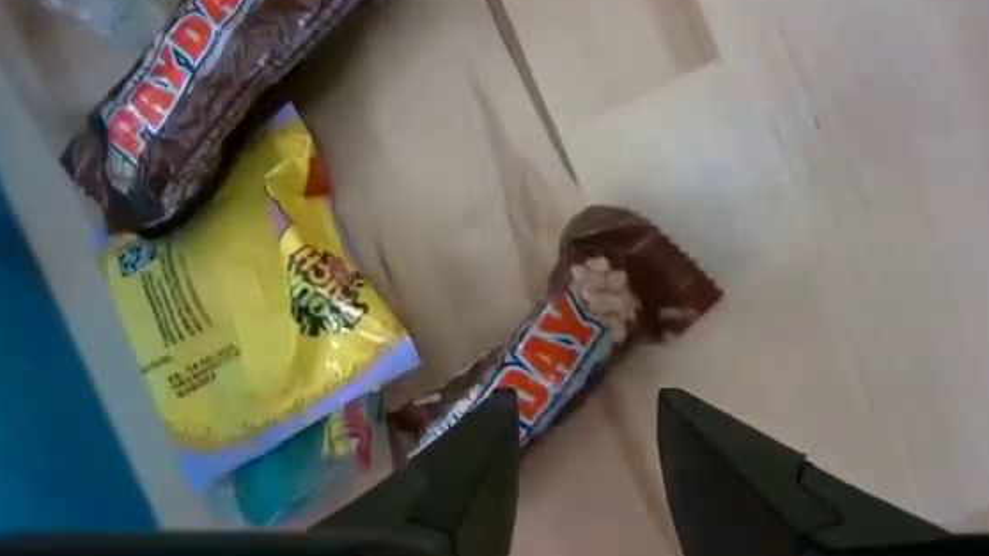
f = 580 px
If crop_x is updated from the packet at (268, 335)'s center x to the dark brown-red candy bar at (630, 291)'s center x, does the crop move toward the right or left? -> right
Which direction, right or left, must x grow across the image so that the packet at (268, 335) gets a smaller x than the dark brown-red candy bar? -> right
